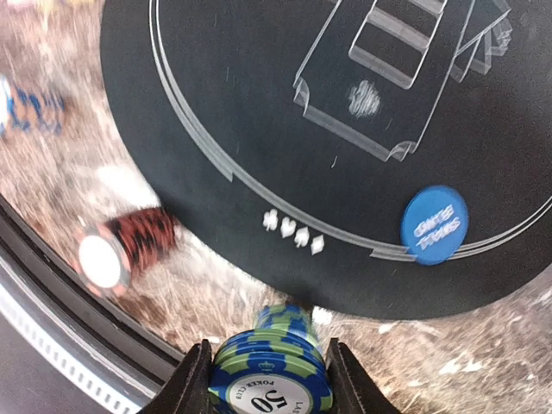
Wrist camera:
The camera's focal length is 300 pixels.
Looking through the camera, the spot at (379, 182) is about 17 centimeters away.
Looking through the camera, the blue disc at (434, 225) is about 17 centimeters away.
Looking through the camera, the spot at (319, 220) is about 18 centimeters away.
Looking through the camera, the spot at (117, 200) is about 19 centimeters away.
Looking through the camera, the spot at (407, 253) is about 18 centimeters away.
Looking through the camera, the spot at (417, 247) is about 17 centimeters away.
